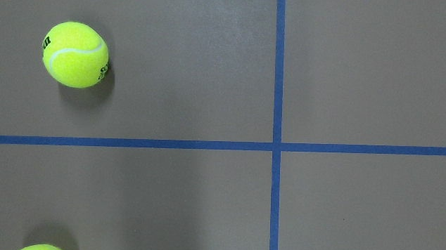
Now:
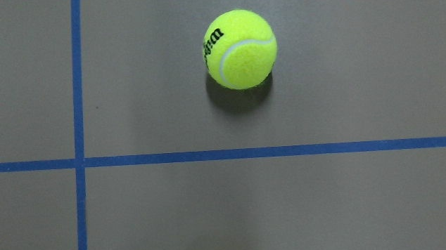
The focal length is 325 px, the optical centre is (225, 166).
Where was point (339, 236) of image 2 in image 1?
[156, 215]
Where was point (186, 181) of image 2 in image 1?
[35, 161]
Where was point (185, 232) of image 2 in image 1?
[30, 203]
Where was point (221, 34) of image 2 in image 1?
[49, 42]
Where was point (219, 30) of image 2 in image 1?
[48, 38]
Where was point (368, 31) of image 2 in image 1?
[196, 49]
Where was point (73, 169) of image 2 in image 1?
out of view
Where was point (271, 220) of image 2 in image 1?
[101, 199]
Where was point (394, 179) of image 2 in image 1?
[204, 172]
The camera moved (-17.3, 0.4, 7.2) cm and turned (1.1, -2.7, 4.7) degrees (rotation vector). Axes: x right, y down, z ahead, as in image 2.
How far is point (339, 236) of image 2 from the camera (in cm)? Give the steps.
Same point in image 1: (156, 215)
Lens distortion: small
Corrected for the turn = (156, 215) rotated by (-1.1, 2.7, -4.7) degrees = (176, 226)
Disparity in x = 176 − 339 = -163 px
Pixels from centre = 176 − 225 = -49 px
Depth = (focal length × move right − pixels from centre × move ahead) ÷ disparity = (325 × (-17.3) − (-49) × 7.2) ÷ (-163) = (-5622.5 − (-352.8)) ÷ (-163) = -5269.7 ÷ (-163) = 32.3 cm
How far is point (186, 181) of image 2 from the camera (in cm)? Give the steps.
Same point in image 1: (35, 161)
Lens distortion: small
Corrected for the turn = (35, 161) rotated by (-1.1, 2.7, -4.7) degrees = (55, 182)
Disparity in x = 55 − 186 = -131 px
Pixels from centre = 55 − 225 = -170 px
Depth = (focal length × move right − pixels from centre × move ahead) ÷ disparity = (325 × (-17.3) − (-170) × 7.2) ÷ (-131) = (-5622.5 − (-1224)) ÷ (-131) = -4398.5 ÷ (-131) = 33.6 cm
